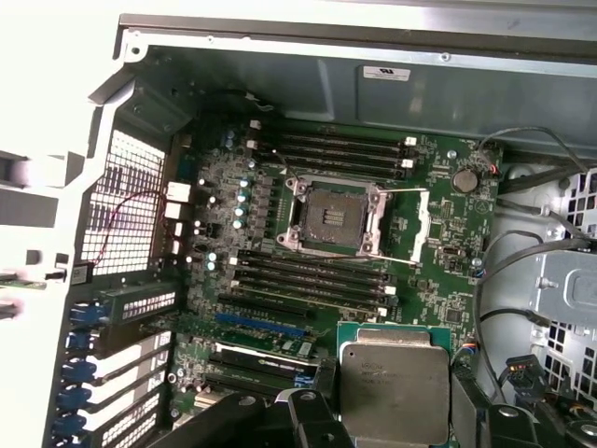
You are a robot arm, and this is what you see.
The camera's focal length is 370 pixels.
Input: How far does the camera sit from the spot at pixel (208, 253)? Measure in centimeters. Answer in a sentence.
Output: Seen from the camera, the spot at pixel (208, 253) lies at a depth of 36.9 cm.
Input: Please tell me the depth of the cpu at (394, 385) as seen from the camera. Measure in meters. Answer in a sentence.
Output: Measured from the camera, the cpu at (394, 385) is 0.139 m away.
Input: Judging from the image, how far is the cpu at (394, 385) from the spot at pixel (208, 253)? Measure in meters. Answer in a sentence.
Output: Measured point to point, the cpu at (394, 385) and the spot at pixel (208, 253) are 0.264 m apart.
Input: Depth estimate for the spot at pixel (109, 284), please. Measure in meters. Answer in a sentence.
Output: The distance between the lens and the spot at pixel (109, 284) is 0.292 m.
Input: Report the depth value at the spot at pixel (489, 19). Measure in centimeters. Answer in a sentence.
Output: The depth of the spot at pixel (489, 19) is 34.4 cm.
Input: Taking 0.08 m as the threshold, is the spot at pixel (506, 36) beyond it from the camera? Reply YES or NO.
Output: YES
